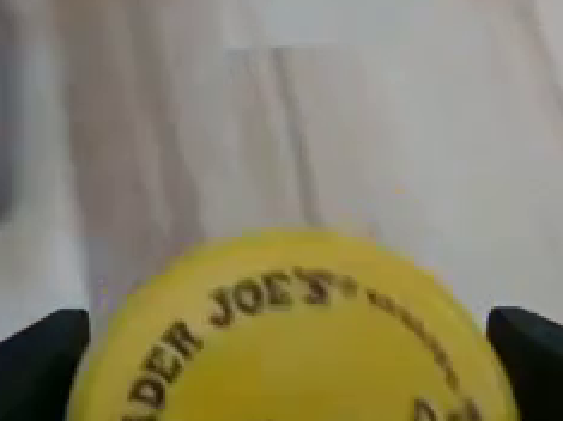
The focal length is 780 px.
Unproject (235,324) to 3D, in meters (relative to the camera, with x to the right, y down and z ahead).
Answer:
(-0.005, 0.012, 0.080)

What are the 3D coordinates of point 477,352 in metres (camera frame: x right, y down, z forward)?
(0.021, 0.015, 0.084)

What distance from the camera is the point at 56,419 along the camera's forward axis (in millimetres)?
87

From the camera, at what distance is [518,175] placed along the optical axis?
21.5 cm

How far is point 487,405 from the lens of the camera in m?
0.082

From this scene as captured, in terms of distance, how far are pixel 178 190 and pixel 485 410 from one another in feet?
0.419

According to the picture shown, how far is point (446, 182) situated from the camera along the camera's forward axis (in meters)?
0.211

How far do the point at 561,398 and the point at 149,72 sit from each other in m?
0.146

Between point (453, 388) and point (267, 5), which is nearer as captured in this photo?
point (453, 388)

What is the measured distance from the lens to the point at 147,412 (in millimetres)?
77

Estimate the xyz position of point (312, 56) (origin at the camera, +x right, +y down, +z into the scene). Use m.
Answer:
(0.008, -0.042, 0.215)

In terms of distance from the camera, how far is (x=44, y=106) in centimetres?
19.8

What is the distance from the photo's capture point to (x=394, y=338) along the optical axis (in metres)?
0.082

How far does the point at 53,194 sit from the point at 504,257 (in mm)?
118

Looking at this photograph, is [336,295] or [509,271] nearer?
[336,295]

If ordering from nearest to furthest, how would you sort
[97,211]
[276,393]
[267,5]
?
[276,393], [97,211], [267,5]

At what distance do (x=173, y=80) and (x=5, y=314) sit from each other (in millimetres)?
74

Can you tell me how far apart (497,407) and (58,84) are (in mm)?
152

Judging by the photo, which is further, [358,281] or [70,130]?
[70,130]

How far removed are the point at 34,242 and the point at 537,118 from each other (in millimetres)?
140

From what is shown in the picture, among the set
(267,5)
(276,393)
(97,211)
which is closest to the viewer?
(276,393)

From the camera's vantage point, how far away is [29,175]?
7.57 inches

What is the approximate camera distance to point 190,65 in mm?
208
